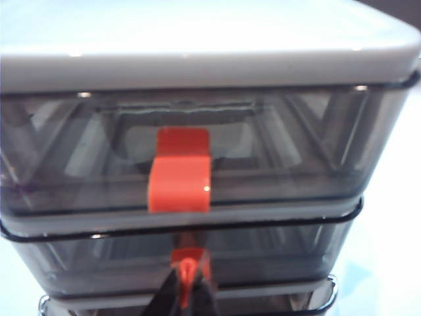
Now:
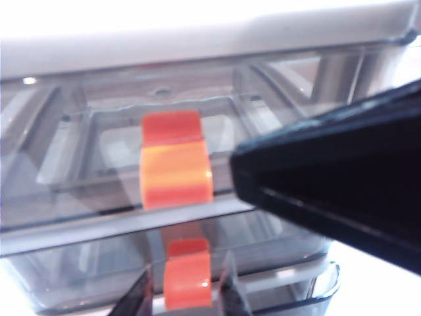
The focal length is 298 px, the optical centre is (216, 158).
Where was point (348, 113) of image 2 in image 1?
moved
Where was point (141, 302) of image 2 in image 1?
on the gripper
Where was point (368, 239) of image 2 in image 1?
on the gripper
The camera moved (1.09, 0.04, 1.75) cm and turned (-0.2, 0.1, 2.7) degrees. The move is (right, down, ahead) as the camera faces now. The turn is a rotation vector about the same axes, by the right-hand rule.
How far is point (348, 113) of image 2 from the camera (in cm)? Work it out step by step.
In image 1: it moved, so can't triangulate
Depth ~ 4.6 cm
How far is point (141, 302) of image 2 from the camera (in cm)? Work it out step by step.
In image 1: it moves with the camera, so can't triangulate
Depth ~ 8.0 cm
